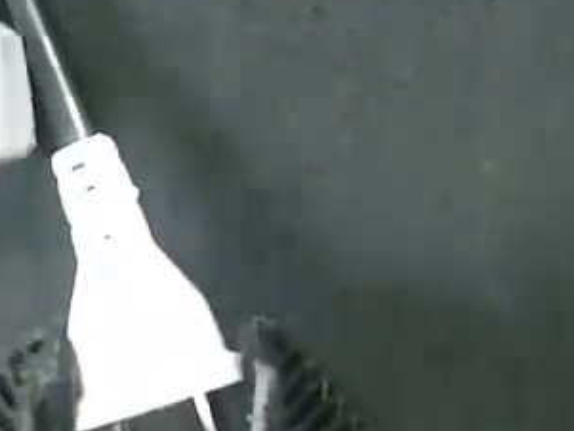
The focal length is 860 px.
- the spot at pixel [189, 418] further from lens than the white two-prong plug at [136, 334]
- yes
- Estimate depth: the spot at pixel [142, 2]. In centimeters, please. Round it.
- 14 cm
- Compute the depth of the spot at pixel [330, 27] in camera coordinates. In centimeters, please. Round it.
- 15 cm
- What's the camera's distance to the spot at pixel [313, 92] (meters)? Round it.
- 0.15 m
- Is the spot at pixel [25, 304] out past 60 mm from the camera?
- yes
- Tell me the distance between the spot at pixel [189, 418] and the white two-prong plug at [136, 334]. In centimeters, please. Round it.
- 4 cm
